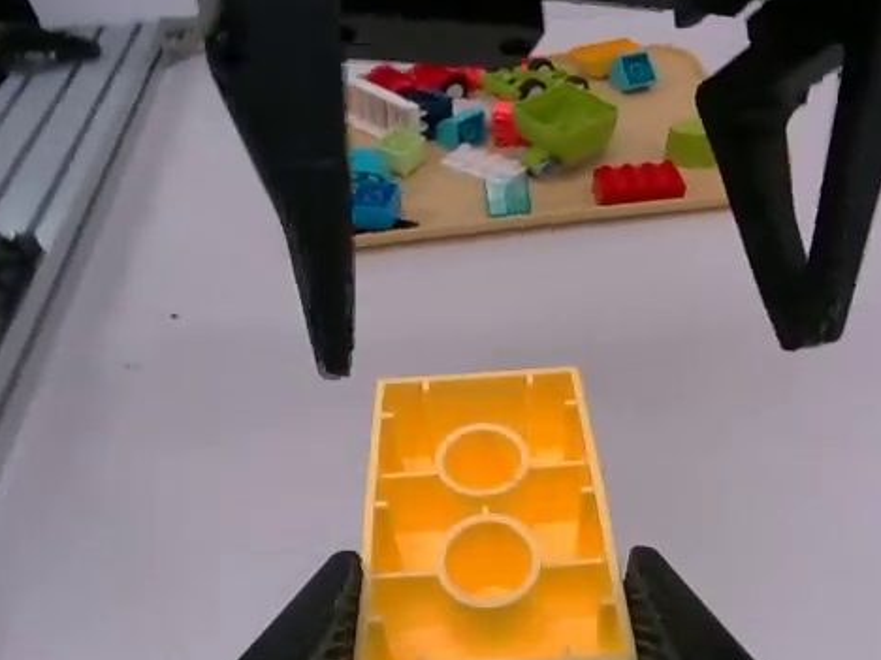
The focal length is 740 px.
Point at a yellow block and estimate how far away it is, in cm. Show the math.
Position in the image: (484, 534)
Edges: (363, 541), (609, 524)
Apparent size = sqrt((609 - 363)^2 + (541 - 524)^2) = 247 px
True size ≈ 3.1 cm
Distance from the camera = focal length * true size / apparent size = 740 * 3.1 / 247 = 9.3 cm
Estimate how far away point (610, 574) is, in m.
0.088
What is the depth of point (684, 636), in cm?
6.9
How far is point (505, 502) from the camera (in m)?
0.101
